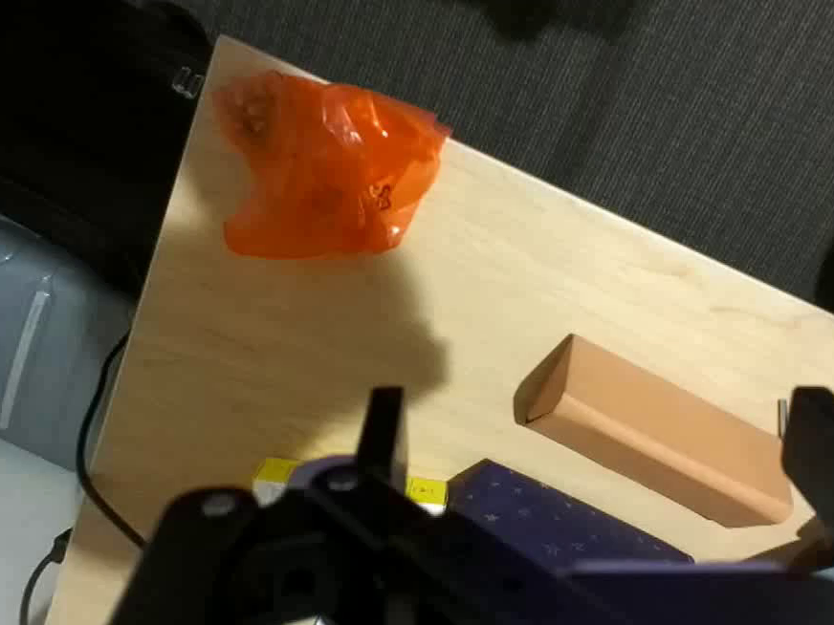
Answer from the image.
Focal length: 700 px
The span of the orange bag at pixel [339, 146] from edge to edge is 4.5 inches.
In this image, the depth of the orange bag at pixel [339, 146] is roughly 16.4 inches.
